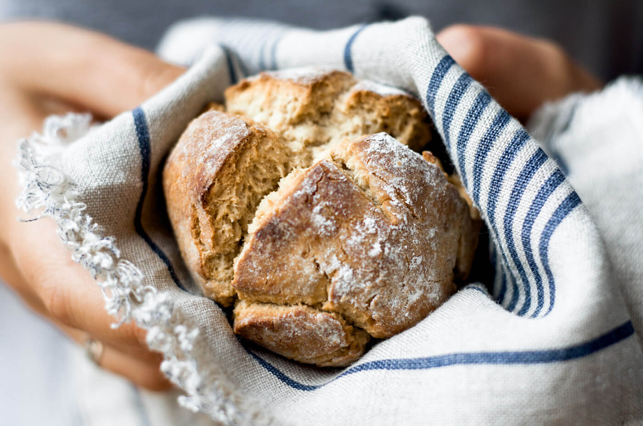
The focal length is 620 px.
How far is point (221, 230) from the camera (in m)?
0.243
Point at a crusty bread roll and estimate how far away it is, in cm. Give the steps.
Position in the image: (318, 213)
Edge pixels: (191, 123), (441, 301)
Size in pixels = √((441 - 191)² + (301 - 123)²) = 307 px
Physical size ≈ 12.0 cm
Distance from the camera = focal length × physical size / size in pixels = 620 × 12.0 / 307 = 24.2 cm
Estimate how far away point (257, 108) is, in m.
0.276
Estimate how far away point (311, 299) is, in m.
0.235
